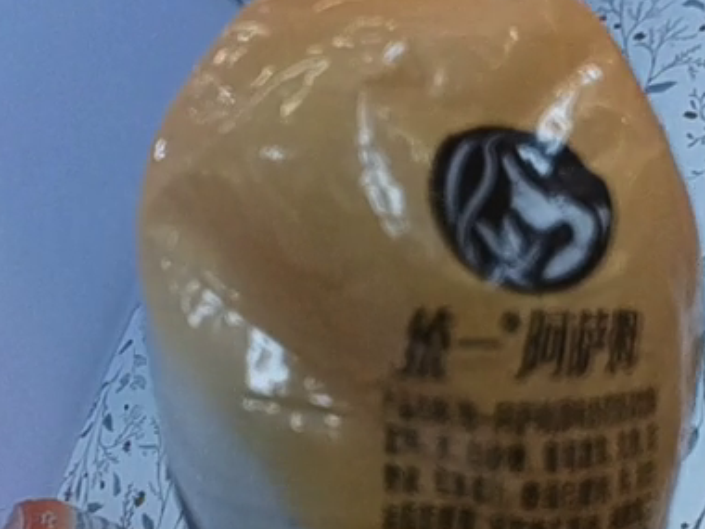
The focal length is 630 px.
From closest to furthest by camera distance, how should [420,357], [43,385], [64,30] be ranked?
1. [420,357]
2. [43,385]
3. [64,30]

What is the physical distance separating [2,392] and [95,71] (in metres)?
0.42

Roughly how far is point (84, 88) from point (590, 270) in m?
0.83

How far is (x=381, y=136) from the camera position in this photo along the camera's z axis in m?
0.04

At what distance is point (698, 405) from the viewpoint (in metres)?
0.28

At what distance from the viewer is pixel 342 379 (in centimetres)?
3.9

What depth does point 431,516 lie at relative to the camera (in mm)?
38

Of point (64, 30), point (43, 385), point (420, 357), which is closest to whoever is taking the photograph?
point (420, 357)

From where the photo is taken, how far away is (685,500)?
260mm

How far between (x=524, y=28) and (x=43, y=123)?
780mm

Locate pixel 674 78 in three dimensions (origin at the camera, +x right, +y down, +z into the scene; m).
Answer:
(0.239, -0.141, 0.418)

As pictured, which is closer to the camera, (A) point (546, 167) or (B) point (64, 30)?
(A) point (546, 167)

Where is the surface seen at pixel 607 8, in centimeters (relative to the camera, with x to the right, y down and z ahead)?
(23.0, -23.9, 51.8)

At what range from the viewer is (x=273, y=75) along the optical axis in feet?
0.14

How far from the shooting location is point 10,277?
64.8 centimetres

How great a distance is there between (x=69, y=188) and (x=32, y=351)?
200 mm

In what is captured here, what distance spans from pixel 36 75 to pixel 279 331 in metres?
0.80

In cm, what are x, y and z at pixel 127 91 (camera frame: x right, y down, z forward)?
(-30.6, -23.0, 79.8)

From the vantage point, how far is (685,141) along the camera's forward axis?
1.248 feet

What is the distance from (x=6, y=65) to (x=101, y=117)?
5.72 inches

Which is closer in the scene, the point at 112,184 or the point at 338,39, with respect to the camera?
the point at 338,39

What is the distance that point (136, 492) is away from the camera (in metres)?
0.54
